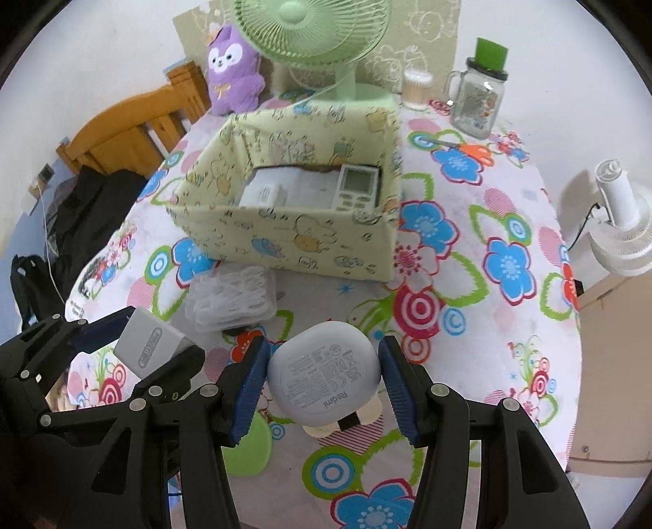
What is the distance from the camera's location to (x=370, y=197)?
25.3 cm

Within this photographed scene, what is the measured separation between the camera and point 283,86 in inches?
17.69

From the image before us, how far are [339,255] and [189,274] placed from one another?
0.621ft

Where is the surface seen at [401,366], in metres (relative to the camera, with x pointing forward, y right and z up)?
(0.092, 0.031, -0.035)

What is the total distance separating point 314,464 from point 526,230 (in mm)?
365

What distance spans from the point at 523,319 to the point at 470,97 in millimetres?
342

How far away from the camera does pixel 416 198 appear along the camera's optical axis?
0.281 m

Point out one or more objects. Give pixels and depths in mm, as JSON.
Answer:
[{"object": "pale grey earbud case", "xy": [324, 381], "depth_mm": 102}, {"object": "box", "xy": [285, 239], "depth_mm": 192}]

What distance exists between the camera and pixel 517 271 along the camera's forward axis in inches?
8.97

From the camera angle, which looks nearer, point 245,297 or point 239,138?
point 245,297

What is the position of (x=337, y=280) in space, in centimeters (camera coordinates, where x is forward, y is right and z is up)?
(24.7, 1.3, -0.2)

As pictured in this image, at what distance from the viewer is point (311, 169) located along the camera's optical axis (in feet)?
1.000

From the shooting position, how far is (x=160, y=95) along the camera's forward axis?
416 millimetres

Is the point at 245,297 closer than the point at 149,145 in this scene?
Yes

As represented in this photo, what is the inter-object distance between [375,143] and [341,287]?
16.4cm

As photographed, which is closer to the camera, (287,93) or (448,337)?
(448,337)

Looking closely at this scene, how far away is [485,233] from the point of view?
252mm

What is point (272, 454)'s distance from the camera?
0.183m
